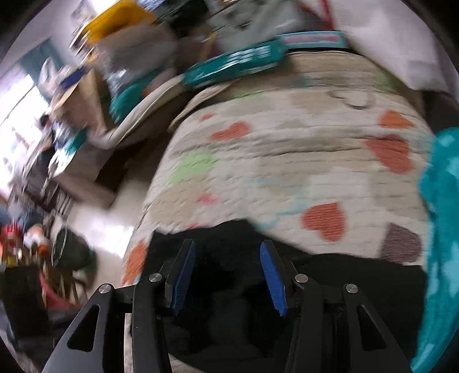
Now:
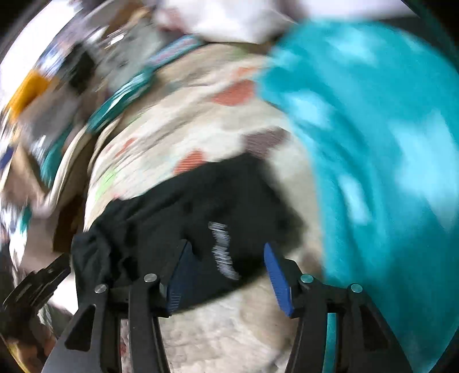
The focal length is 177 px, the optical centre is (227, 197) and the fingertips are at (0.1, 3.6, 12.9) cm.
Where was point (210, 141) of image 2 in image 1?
[355, 204]
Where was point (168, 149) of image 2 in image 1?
[298, 178]
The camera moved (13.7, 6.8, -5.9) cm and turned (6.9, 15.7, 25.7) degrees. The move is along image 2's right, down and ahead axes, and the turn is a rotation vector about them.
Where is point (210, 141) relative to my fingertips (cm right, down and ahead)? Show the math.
Same point in image 1: (355, 204)
Lens distortion: too large to triangulate
Depth by eye ≈ 29.1 cm
Right of the camera ≈ -2.9 cm
Down from the camera ≈ -9.6 cm
Offset = (right, down, depth) - fingertips = (-2.9, -9.6, 29.1) - (0.1, 3.6, 12.9) = (-3.0, -13.2, 16.2) cm
Between the fingers? no
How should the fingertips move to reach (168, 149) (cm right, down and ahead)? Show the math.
Same point in image 1: (298, 178)
Lens distortion: too large to triangulate
Depth by eye ≈ 32.8 cm
Right of the camera ≈ -11.7 cm
Down from the camera ≈ -9.5 cm
Offset = (right, down, depth) - fingertips = (-11.7, -9.5, 32.8) - (0.1, 3.6, 12.9) = (-11.8, -13.1, 19.9) cm
Between the fingers? no
